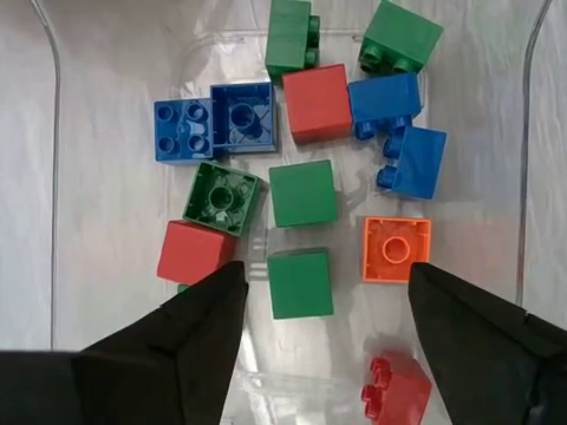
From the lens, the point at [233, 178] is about 211 mm away.
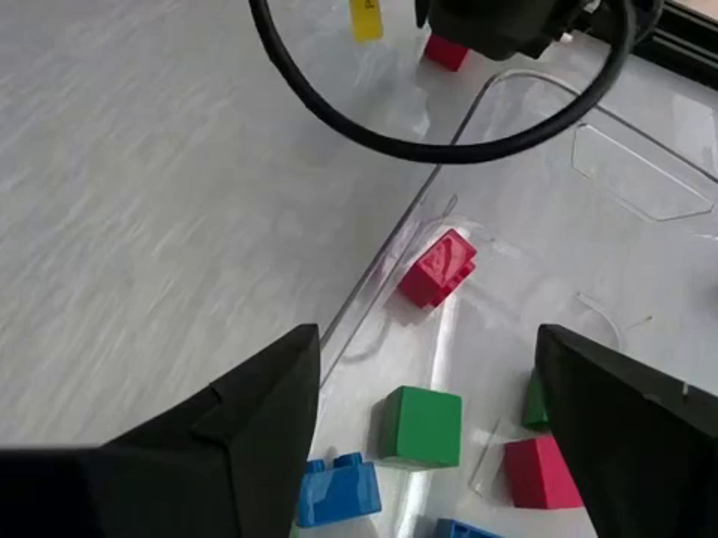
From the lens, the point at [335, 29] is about 349 mm away.
